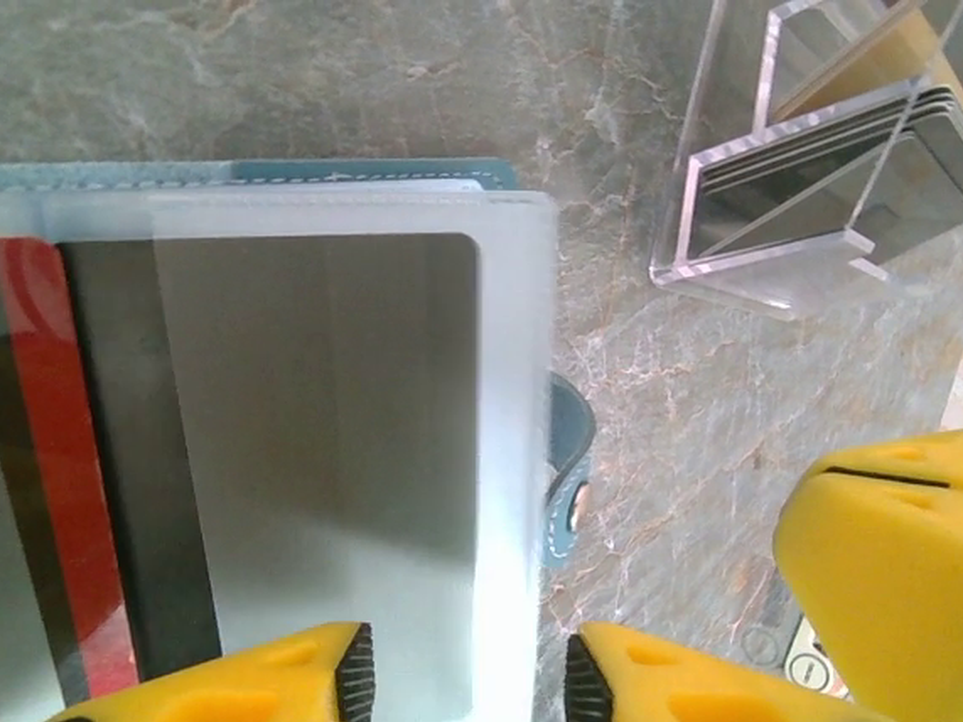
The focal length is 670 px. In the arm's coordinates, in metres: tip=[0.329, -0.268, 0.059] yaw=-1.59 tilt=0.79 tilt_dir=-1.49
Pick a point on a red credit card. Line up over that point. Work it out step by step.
Red credit card: pixel (48, 490)
Spot straight below the gripper: (374, 585)
Error right in the image ~ -0.039 m
Error up in the image ~ 0.027 m
Image right, in the arm's axes = (cos(yaw), sin(yaw)) = (cos(-1.59), sin(-1.59)) = (-0.019, -1.000)
Image up, in the arm's axes = (-sin(yaw), cos(yaw)) = (1.000, -0.019)
Move = error right * image right + error up * image up = -0.039 * (-0.019, -1.000) + 0.027 * (1.000, -0.019) = (0.028, 0.038) m
Target = tip + move = (0.329, -0.268) + (0.028, 0.038) = (0.357, -0.230) m
Distance to move = sqrt(0.028**2 + 0.038**2) = 0.047 m
Lined up to begin with (within 0.02 m)? 0.047 >= 0.02, so no
